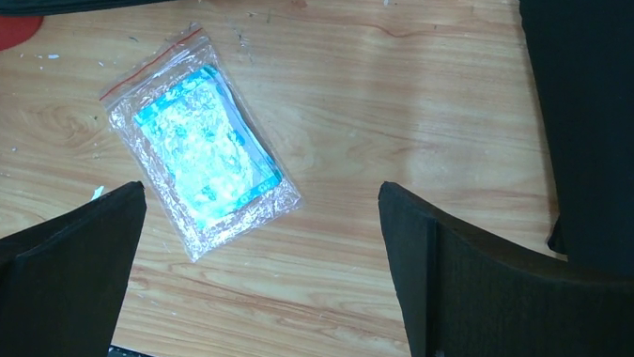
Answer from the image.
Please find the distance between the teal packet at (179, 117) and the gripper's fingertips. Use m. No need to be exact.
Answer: 0.13
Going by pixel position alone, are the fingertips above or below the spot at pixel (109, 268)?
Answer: above
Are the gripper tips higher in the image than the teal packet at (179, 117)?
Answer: no
